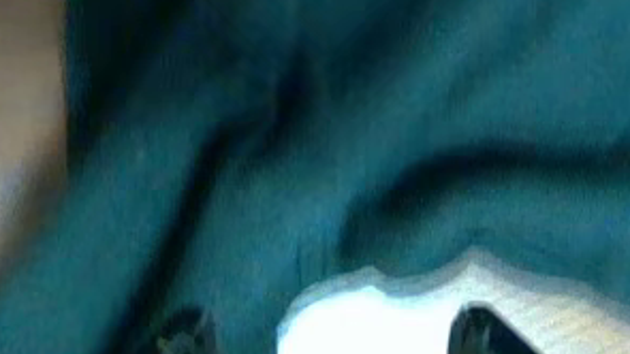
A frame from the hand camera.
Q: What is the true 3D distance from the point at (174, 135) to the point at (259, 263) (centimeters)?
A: It's about 4.0 centimeters.
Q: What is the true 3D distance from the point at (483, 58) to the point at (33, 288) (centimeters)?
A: It's about 13.1 centimeters.
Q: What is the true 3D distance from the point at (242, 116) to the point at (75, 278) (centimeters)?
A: It's about 5.7 centimeters.
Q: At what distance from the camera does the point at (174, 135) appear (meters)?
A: 0.176 meters or so.
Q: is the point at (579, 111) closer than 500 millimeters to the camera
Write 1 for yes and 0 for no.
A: 1
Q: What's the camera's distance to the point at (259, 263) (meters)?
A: Roughly 0.184 meters from the viewpoint.
